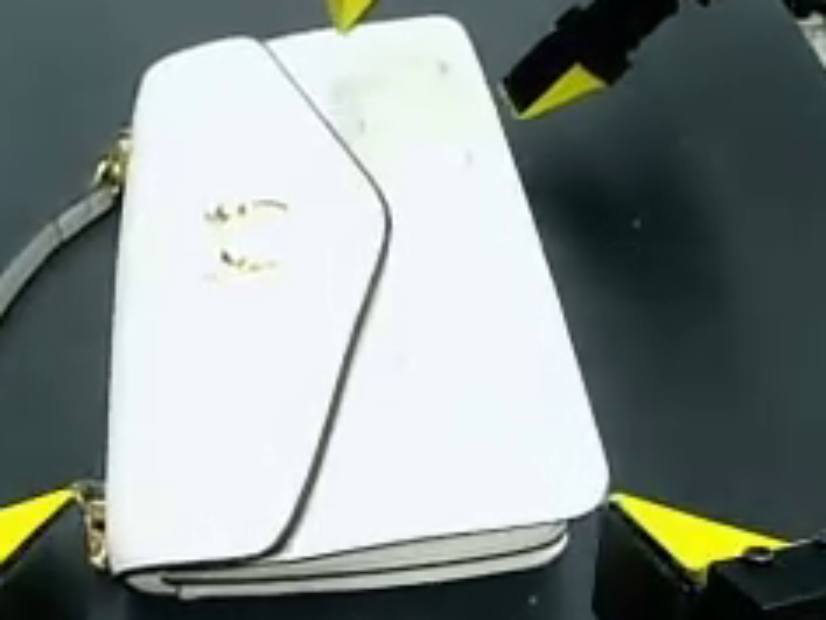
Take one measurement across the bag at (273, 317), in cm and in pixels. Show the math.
Actual size ~ 13.4 cm
Edge pixels: (112, 336), (554, 285)
Apparent size = sqrt((554 - 112)**2 + (336 - 285)**2) = 445 px
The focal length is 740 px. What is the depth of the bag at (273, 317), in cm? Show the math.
Depth = focal length * actual size / apparent size = 740 * 13.4 / 445 = 22.3 cm
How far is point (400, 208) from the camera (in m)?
0.23
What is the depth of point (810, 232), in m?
0.29
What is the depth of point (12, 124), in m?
0.34
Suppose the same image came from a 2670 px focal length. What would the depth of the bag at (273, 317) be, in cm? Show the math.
Depth = focal length * actual size / apparent size = 2670 * 13.4 / 445 = 80.4 cm
